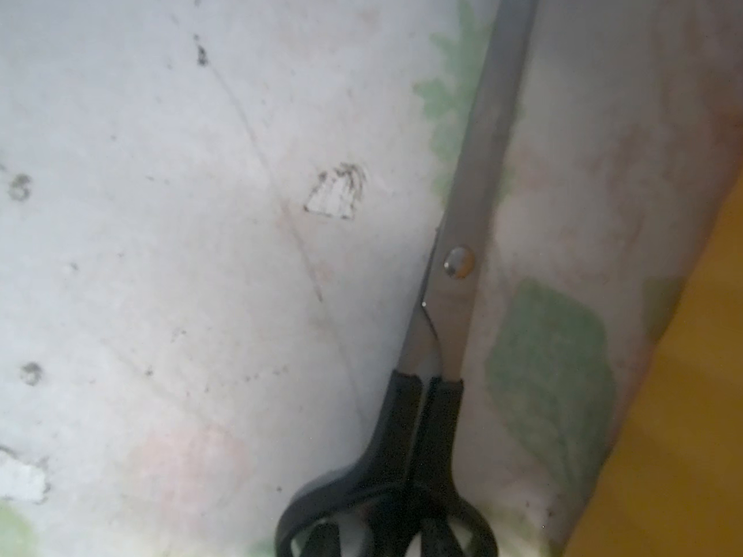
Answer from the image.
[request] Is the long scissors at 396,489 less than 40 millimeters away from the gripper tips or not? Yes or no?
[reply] yes
